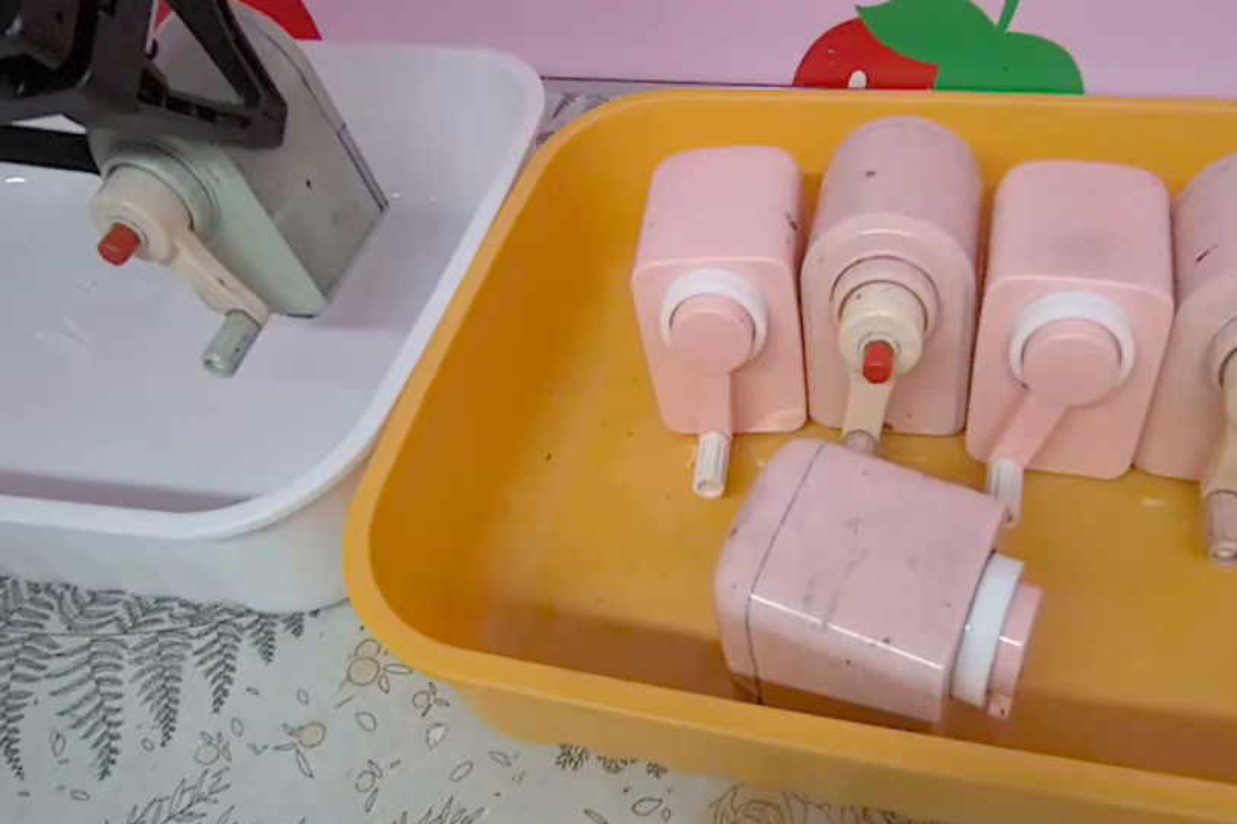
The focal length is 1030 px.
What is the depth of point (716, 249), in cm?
32.6
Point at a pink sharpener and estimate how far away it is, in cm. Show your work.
Location: (869, 593)
Edges: (721, 558), (1038, 610)
Size in the image = √((1038 - 721)² + (610 - 558)²) = 321 px
Real size ≈ 7.6 cm
Depth = focal length · real size / size in the image = 1030 · 7.6 / 321 = 24.4 cm
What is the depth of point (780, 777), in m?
0.275
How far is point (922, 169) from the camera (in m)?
0.322
